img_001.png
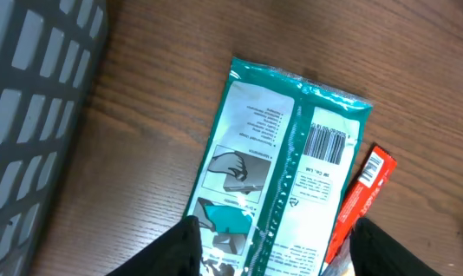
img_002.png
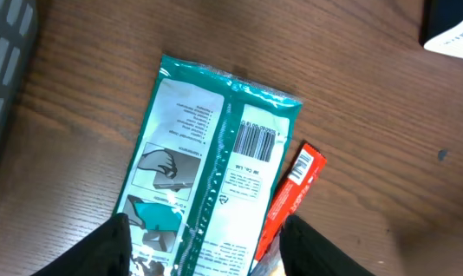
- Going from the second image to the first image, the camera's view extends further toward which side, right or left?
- Left
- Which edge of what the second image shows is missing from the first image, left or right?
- Right
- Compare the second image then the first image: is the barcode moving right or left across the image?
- Right
